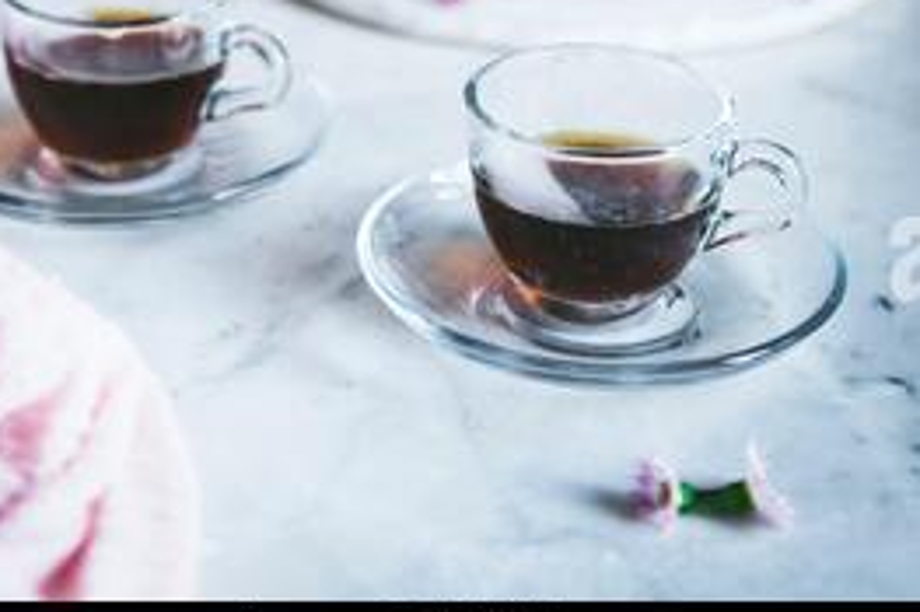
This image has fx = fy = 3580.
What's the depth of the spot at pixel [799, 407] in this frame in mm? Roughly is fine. 902 mm
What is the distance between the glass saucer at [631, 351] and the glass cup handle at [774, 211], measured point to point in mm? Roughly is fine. 69 mm
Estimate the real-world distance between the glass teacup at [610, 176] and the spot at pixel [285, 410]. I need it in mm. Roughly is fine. 101 mm
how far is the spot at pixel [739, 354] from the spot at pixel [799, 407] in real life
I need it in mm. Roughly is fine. 20 mm
